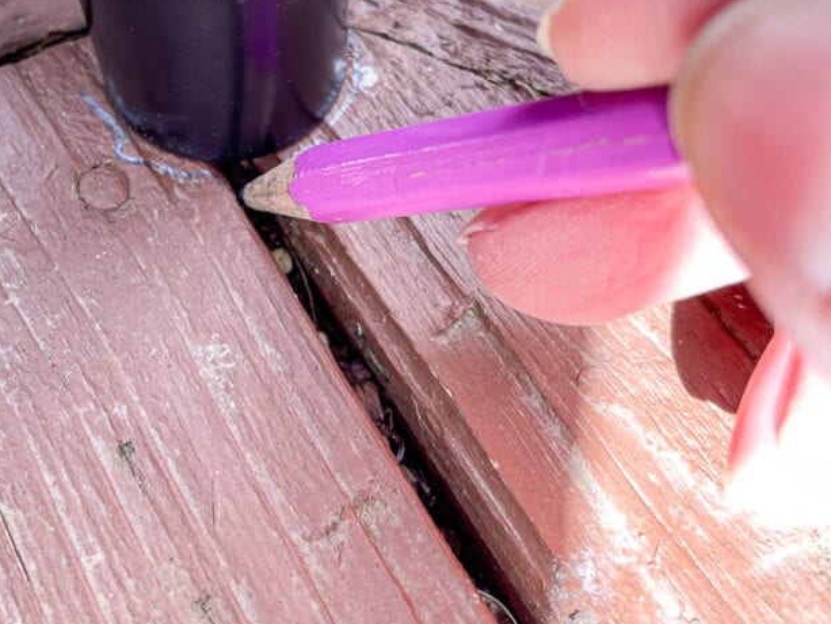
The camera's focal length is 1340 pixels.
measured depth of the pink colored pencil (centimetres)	13
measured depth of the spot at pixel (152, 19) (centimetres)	14
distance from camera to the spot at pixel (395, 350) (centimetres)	14
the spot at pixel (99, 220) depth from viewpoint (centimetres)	15
